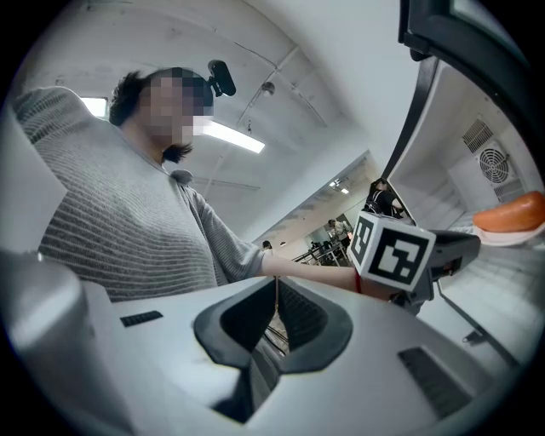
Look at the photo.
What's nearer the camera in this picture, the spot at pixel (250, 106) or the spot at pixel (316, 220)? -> spot at pixel (250, 106)
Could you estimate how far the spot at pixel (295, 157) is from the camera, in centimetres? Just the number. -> 285
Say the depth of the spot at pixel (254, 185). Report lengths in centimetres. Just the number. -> 343
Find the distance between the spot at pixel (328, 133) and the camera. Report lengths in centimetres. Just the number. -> 232
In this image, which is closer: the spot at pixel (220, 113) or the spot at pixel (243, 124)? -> spot at pixel (220, 113)
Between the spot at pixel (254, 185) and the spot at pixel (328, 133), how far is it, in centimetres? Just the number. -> 221
